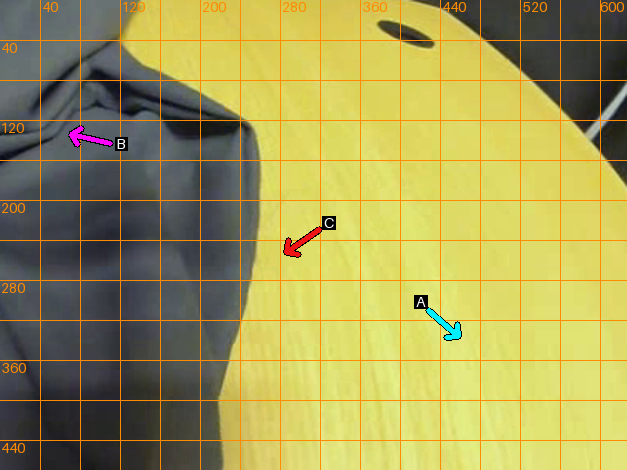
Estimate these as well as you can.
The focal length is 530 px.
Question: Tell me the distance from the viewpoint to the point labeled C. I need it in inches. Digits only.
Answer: 8.9

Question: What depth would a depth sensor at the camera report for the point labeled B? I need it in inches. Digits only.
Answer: 9.0

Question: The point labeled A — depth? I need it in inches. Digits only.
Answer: 8.8

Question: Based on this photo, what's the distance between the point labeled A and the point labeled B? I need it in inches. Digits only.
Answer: 8.2

